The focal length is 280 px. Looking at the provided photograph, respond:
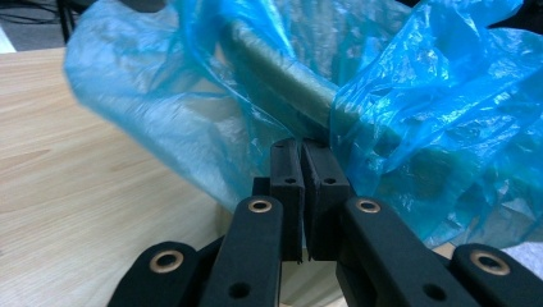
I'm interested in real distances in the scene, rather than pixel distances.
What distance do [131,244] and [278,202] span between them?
0.21m

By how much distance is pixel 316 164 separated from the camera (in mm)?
89

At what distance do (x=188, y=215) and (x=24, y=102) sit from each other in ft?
0.76

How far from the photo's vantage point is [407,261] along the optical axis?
0.05m

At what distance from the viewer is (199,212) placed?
0.27m

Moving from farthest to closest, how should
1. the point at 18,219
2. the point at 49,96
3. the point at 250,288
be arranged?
the point at 49,96
the point at 18,219
the point at 250,288

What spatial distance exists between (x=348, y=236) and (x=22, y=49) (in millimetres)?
1812

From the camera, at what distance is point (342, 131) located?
0.10 meters

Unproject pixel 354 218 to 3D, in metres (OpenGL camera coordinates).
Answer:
(0.020, -0.016, -0.068)

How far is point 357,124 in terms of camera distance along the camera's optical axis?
0.10 m

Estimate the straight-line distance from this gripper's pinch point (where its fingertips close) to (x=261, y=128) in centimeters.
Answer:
2.6

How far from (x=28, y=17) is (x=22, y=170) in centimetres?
182.0

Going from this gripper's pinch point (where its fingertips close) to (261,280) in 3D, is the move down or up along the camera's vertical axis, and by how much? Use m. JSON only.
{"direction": "down", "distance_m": 0.021}

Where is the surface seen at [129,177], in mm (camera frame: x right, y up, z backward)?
(-142, -23, -278)

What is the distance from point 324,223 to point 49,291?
222 millimetres

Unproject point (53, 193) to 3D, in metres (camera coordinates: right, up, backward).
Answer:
(-0.194, -0.036, -0.246)

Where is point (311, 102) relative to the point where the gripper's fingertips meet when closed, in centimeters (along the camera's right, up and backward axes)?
(0.5, 2.0, 1.1)

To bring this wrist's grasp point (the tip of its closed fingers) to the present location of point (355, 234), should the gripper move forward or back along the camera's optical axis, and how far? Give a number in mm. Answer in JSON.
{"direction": "back", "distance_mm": 46}

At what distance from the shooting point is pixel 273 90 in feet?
0.37

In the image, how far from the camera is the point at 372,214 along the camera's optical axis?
6.9 centimetres

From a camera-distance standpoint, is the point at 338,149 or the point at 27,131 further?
the point at 27,131

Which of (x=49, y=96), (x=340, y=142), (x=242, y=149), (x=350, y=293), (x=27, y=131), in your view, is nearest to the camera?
(x=350, y=293)

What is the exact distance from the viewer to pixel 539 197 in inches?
3.65

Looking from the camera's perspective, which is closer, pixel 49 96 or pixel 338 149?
pixel 338 149

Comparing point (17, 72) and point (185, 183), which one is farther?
point (17, 72)

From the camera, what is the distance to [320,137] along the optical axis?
110 mm

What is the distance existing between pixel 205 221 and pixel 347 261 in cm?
21.3
